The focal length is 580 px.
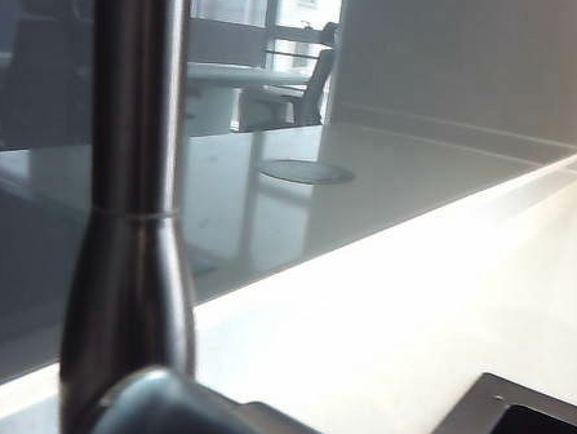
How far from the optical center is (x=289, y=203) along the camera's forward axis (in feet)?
1.29

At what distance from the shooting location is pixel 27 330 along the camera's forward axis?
0.815ft

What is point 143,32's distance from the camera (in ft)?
0.49

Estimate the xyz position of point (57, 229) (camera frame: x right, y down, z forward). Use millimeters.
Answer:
(-98, 5, 253)

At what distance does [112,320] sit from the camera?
0.16 m

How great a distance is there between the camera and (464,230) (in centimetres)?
62.7

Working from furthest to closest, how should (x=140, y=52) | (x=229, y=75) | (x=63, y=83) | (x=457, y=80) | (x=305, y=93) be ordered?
(x=457, y=80) > (x=305, y=93) > (x=229, y=75) > (x=63, y=83) > (x=140, y=52)

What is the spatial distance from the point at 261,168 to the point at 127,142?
0.20 metres

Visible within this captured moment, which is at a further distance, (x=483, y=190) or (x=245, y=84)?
(x=483, y=190)

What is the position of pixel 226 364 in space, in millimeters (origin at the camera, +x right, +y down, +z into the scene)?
(-36, 87, 341)

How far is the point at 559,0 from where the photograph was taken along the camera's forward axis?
73.2cm

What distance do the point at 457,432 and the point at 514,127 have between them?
499 mm

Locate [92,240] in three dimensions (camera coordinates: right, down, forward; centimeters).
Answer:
(-5.5, 0.7, 16.5)

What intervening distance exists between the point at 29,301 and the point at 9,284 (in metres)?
0.01

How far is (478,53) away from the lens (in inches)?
22.80

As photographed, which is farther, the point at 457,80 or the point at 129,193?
the point at 457,80

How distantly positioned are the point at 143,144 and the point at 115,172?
11 mm

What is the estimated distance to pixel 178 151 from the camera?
0.17 meters

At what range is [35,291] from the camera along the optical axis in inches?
9.79

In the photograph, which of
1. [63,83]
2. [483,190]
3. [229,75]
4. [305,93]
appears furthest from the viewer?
[483,190]

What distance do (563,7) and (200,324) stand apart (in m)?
0.67

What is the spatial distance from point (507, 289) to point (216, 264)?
32.9 centimetres

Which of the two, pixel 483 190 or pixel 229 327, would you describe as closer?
pixel 229 327
